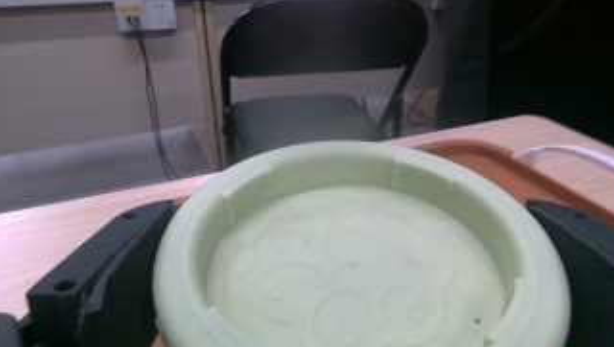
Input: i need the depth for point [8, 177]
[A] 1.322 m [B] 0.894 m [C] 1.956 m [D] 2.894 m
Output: A
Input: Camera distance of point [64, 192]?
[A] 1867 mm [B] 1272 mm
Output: B
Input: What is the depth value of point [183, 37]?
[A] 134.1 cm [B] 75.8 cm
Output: A
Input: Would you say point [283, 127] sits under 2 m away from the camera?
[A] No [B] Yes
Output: B
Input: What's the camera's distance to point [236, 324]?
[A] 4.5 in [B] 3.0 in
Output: B
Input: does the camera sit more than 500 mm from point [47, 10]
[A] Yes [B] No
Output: A
